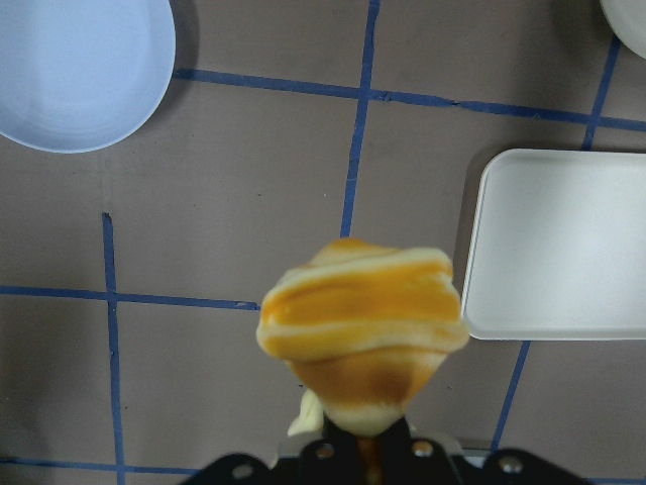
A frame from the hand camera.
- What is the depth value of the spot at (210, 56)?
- 434 millimetres
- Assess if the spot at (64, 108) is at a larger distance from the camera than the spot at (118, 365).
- nope
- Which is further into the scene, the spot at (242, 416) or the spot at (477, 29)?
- the spot at (242, 416)
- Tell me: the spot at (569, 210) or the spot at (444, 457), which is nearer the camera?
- the spot at (444, 457)
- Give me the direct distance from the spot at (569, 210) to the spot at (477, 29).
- 215 millimetres
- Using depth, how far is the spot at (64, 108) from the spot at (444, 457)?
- 462 millimetres
